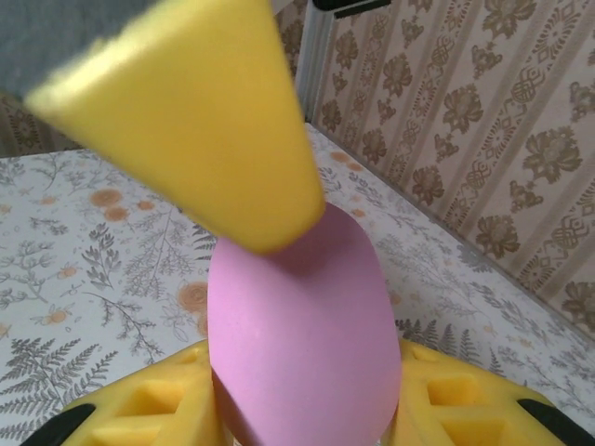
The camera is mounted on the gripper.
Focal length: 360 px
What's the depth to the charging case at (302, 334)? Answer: Roughly 0.074 metres.
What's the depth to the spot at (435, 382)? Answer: Roughly 0.071 metres.
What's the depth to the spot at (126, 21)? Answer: Roughly 0.044 metres.
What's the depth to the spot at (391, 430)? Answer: Roughly 0.078 metres.
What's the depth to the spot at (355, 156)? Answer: Roughly 0.740 metres.
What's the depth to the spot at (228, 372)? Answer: Roughly 0.072 metres.
